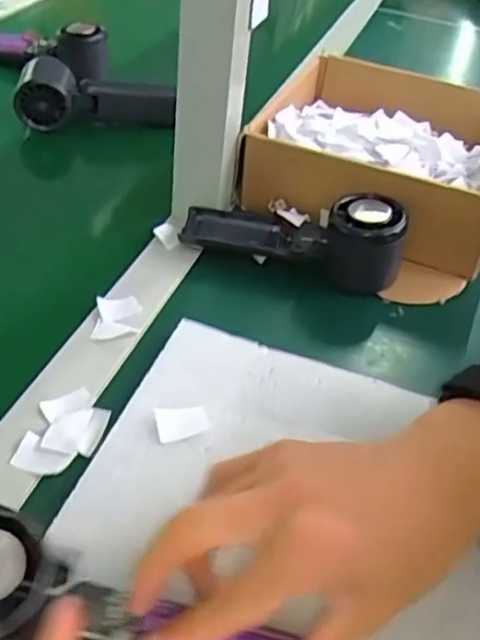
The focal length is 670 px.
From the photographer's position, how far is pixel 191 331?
16.83 inches

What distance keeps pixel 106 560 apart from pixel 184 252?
9.97 inches

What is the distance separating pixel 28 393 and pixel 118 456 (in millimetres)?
75

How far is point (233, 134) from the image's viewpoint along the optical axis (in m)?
0.52

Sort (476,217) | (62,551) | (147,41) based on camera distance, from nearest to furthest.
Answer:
1. (62,551)
2. (476,217)
3. (147,41)

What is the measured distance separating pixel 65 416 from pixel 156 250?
0.17 meters

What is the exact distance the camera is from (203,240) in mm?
495

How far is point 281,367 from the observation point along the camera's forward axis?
412mm

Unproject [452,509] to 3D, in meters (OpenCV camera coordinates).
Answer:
(0.087, 0.078, 0.282)

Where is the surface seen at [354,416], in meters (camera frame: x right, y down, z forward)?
(0.066, 0.056, 0.394)

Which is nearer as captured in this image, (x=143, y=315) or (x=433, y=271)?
(x=143, y=315)

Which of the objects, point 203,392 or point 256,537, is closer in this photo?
point 256,537

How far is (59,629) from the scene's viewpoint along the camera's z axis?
23.7 centimetres

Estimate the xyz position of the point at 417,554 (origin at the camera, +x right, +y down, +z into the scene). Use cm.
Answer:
(7.1, 9.4, 27.3)

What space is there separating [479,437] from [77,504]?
0.19 meters

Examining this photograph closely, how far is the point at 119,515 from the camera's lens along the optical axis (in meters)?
0.33

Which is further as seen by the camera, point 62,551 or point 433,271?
point 433,271

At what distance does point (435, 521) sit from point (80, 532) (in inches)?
6.47

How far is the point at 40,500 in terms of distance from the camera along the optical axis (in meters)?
0.34

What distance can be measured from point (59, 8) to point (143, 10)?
0.495 feet

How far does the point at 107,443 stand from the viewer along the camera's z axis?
36.3cm

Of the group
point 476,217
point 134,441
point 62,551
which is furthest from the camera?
point 476,217

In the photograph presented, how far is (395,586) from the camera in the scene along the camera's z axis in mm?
267
